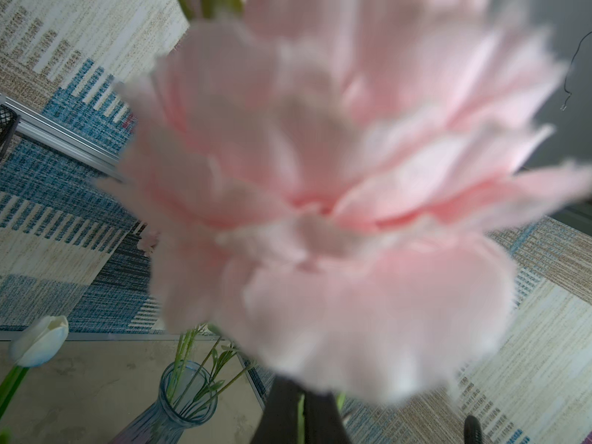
- How far does the spot at pixel (27, 34) lie from the point of view of this shot? A rough figure will do. Don't use digits.
- thirty-two centimetres
- how far away is the spot at pixel (57, 82) from the camera in this shot
A rough figure will do. Don't use digits.
- thirty-six centimetres
- Tell me the distance from the camera to the spot at pixel (95, 376). A rough figure will do. Don't use digits.
- fifty-five centimetres
- Would you say the spot at pixel (68, 384) or the spot at pixel (200, 392) is farther from the camera?
- the spot at pixel (68, 384)
- Which is farther from the spot the photo was taken from, the spot at pixel (102, 306) or the spot at pixel (22, 96)?
- the spot at pixel (102, 306)
- For the log: distance between the spot at pixel (102, 306) and the spot at pixel (22, 96)? A rough figure will do. Don't use digits.
- forty-five centimetres
- What is the direct line distance between the spot at pixel (27, 34) and the spot at pixel (200, 392)? A rough figure will do. Don't use digits.
- fifty-three centimetres
